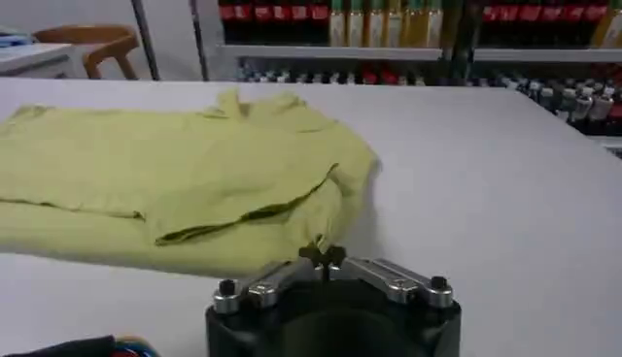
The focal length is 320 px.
The surface at (291, 202) is at a depth of 29.9 centimetres.
The actual distance between the surface at (234, 114) and the surface at (173, 39) is close to 172.4 centimetres.
The camera sees the surface at (120, 263) at a depth of 24.6 centimetres.
From the surface at (155, 299) to the surface at (484, 265) it is 23.8 centimetres.
The range from the camera to the surface at (155, 299) is 21.8 centimetres.
The direct distance between the surface at (291, 202) and the surface at (120, 263) works out to 14.6 centimetres.
